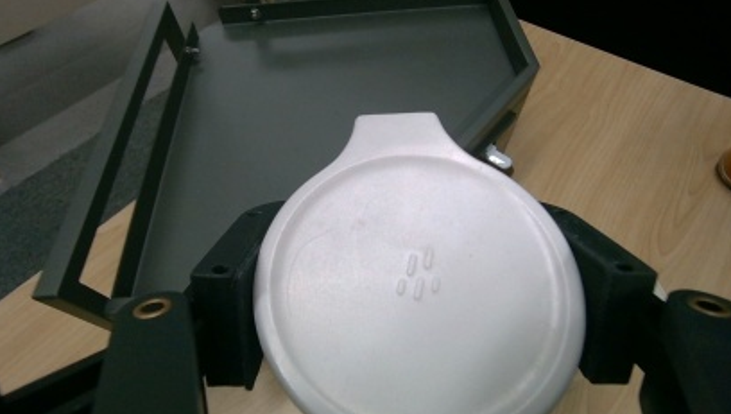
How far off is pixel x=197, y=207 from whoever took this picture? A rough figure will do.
0.25 m
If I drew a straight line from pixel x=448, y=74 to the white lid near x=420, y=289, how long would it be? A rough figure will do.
0.28 m
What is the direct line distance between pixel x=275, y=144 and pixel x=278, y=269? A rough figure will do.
0.22 m
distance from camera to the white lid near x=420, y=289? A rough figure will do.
0.07 m
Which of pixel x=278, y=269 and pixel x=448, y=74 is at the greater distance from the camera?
Pixel x=448, y=74
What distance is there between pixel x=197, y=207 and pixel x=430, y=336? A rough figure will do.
0.22 m
